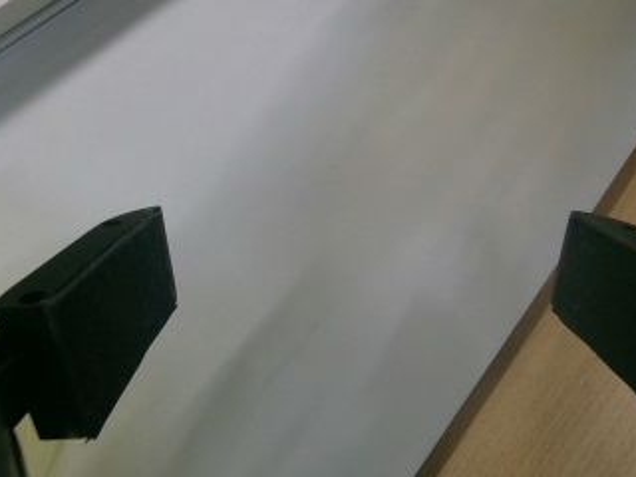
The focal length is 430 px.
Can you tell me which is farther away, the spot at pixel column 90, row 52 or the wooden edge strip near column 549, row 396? the spot at pixel column 90, row 52
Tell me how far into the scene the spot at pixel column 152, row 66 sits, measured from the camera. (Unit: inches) 7.6 inches
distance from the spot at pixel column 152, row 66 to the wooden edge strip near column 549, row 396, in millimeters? 200 millimeters
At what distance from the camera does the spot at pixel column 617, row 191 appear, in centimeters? 15.1 centimeters
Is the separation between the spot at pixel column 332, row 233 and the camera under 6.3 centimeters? no
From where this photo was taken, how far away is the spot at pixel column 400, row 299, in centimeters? 13.1 centimeters
